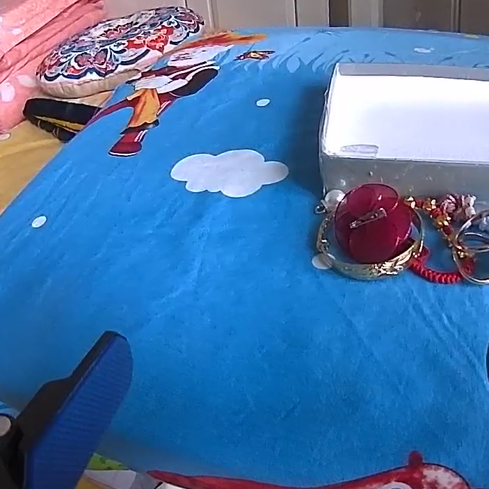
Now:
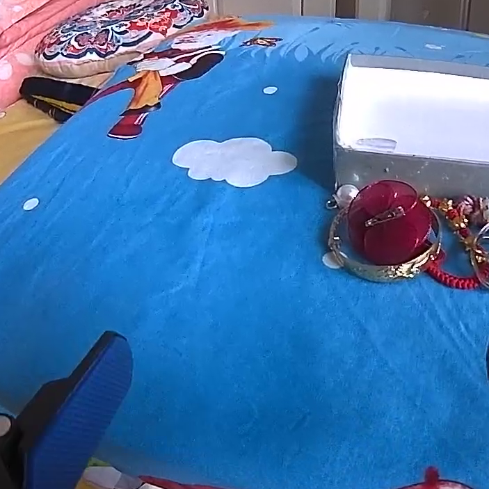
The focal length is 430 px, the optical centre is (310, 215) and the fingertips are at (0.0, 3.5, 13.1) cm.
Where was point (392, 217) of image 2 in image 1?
[375, 218]
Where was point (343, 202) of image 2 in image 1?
[330, 207]
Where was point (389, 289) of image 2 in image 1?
[375, 286]
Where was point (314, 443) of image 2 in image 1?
[303, 430]
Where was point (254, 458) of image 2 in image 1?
[248, 446]
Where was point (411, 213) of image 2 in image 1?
[392, 213]
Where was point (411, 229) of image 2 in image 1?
[392, 228]
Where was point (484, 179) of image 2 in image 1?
[466, 178]
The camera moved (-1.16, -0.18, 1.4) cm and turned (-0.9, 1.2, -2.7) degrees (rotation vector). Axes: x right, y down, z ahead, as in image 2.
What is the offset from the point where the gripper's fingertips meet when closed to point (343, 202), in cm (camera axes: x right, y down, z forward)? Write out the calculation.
In image 1: (330, 207)
Lens distortion: small
Corrected for the turn = (330, 207) rotated by (0.9, -1.2, 2.7) degrees = (322, 201)
Shift in x = 322 − 343 = -21 px
Pixels from centre = 322 − 310 = 12 px
Depth = (focal length × move right − pixels from centre × move ahead) / shift = (430 × (-1.16) − 12 × 1.4) / (-21) = (-498.8 − 16.8) / (-21) = -515.6 / (-21) = 24.6 cm
Right of the camera = (x − centre x) × depth / focal length = (343 − 310) × 24.6 / 430 = 1.9 cm
Down from the camera = (y − centre y) × depth / focal length = (202 − 215) × 24.6 / 430 = -0.7 cm
Offset = (right, down, depth) − fingertips = (1.9, -0.7, 24.6) − (0.0, 3.5, 13.1) = (1.9, -4.2, 11.5) cm
Between the fingers? no
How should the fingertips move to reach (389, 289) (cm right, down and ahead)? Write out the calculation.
In image 1: (375, 286)
Lens distortion: small
Corrected for the turn = (375, 286) rotated by (0.9, -1.2, 2.7) degrees = (362, 282)
Shift in x = 362 − 389 = -27 px
Pixels from centre = 362 − 310 = 52 px
Depth = (focal length × move right − pixels from centre × move ahead) / shift = (430 × (-1.16) − 52 × 1.4) / (-27) = (-498.8 − 72.8) / (-27) = -571.6 / (-27) = 21.2 cm
Right of the camera ≈ 4.0 cm
Down from the camera ≈ 3.8 cm
Offset = (right, down, depth) − fingertips = (4.0, 3.8, 21.2) − (0.0, 3.5, 13.1) = (4.0, 0.3, 8.1) cm
Between the fingers? no
